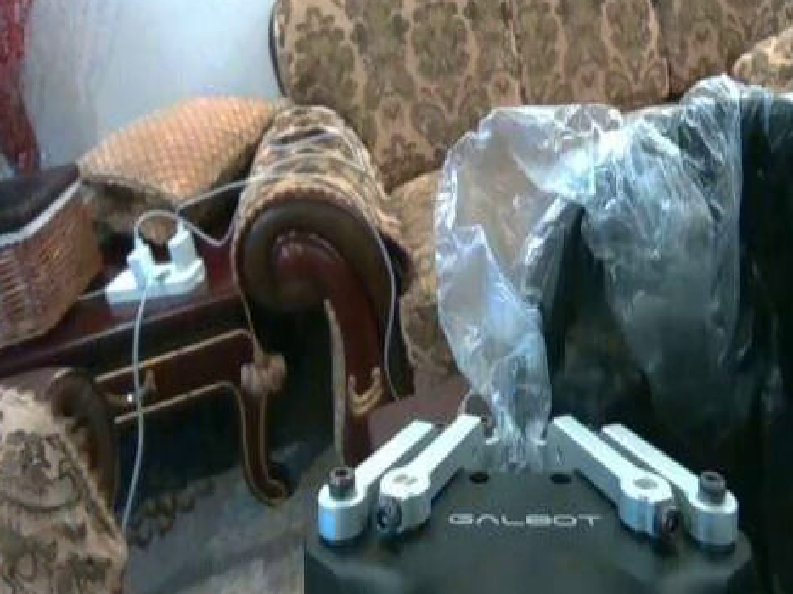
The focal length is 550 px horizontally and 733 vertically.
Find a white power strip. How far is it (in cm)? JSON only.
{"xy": [172, 279], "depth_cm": 126.1}
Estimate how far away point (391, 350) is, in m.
1.292
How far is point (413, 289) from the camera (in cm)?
128.2
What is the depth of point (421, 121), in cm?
173.2
